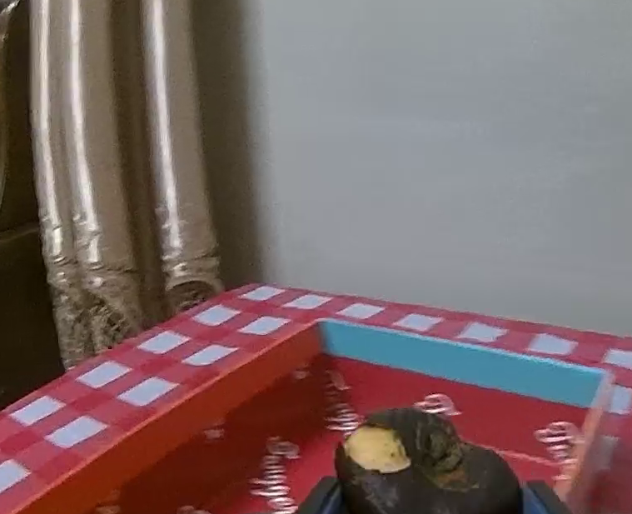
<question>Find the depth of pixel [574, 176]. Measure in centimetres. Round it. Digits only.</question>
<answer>47</answer>
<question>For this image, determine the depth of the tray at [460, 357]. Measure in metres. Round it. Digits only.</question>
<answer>0.31</answer>
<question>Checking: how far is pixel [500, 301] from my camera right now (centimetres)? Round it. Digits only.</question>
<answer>54</answer>
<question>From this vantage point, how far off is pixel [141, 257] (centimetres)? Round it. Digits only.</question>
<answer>65</answer>
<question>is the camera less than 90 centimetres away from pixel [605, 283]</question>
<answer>yes</answer>
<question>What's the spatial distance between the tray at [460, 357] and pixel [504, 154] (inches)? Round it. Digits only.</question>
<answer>10</answer>
